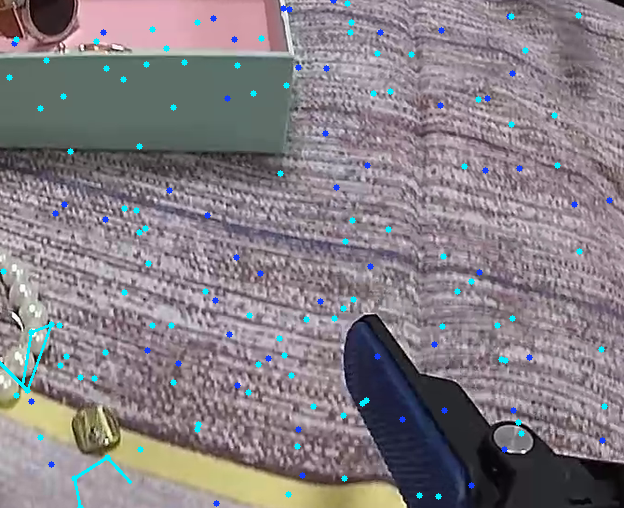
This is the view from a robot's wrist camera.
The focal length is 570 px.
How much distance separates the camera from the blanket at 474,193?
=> That's 9.3 inches.
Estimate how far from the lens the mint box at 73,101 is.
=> Depth: 7.9 inches.
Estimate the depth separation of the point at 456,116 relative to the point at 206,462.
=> 4.3 inches farther.
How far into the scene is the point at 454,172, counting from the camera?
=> About 9.5 inches from the camera.
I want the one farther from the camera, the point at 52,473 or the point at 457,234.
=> The point at 457,234 is the farther one.
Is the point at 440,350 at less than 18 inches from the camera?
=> Yep.
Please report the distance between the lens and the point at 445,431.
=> 3.4 inches from the camera.
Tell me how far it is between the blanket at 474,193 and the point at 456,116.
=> Around 1.8 inches, point to point.
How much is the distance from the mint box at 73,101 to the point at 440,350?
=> Approximately 6.4 inches.
